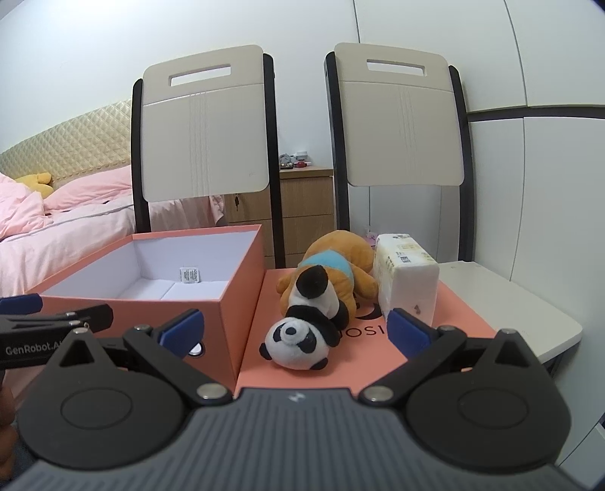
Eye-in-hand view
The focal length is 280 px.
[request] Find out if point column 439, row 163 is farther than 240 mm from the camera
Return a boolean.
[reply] true
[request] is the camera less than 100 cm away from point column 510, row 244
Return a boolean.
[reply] true
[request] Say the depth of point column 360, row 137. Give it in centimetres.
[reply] 54.3 cm
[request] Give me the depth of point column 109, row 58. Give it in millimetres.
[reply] 1116 mm
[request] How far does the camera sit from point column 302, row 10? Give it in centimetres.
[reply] 114.5 cm
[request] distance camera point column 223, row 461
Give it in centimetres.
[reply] 3.6 cm
